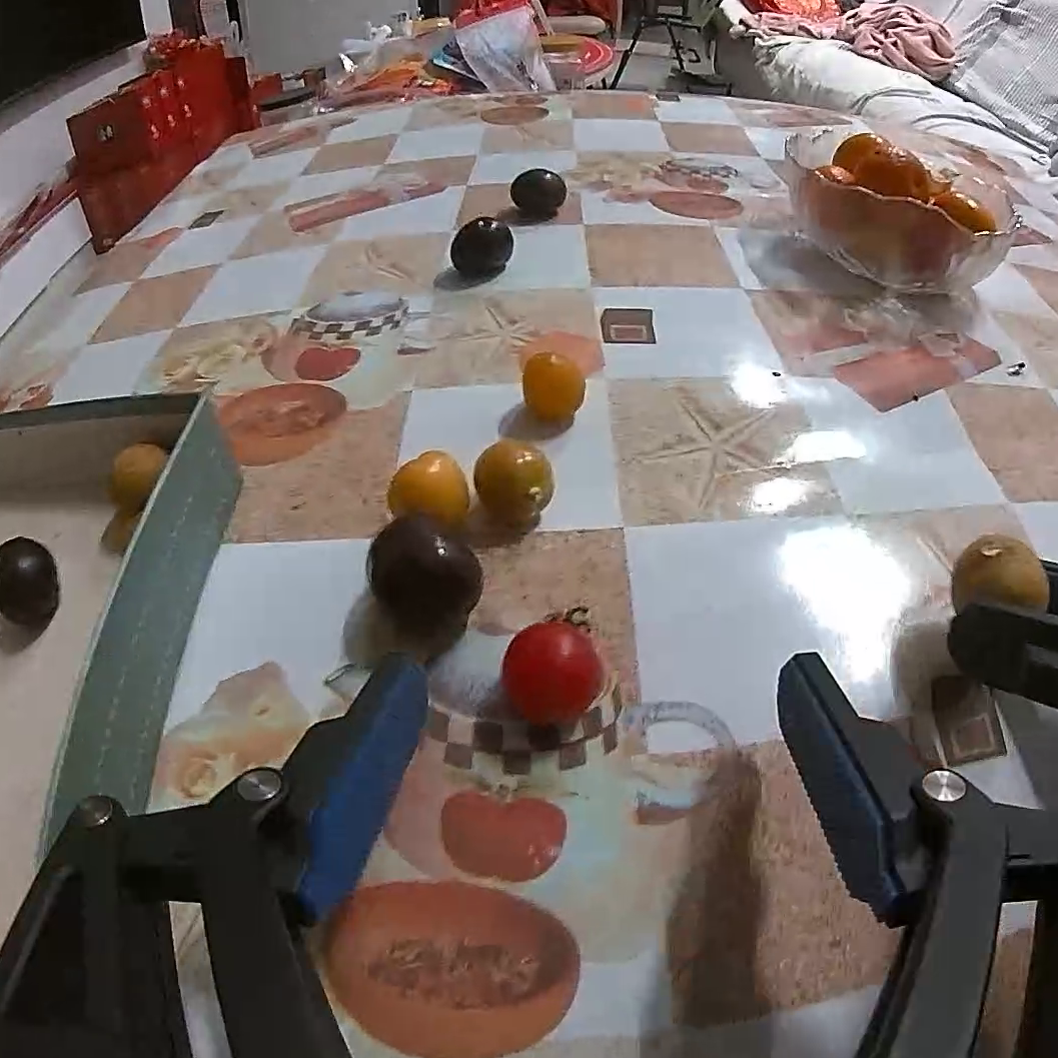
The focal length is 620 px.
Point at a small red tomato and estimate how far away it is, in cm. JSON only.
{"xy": [553, 673], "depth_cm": 12.4}
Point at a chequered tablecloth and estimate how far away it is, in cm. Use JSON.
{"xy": [796, 457], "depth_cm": 18.6}
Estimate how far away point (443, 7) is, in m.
3.469
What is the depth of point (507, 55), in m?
0.700
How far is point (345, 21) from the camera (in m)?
3.134
